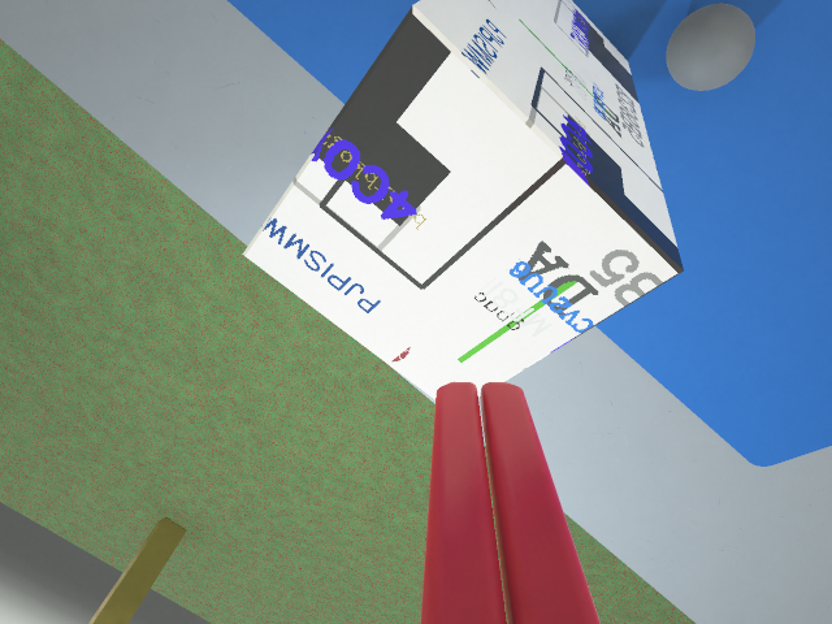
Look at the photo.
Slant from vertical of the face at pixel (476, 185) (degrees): 90
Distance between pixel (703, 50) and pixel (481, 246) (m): 0.15
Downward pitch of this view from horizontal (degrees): 49
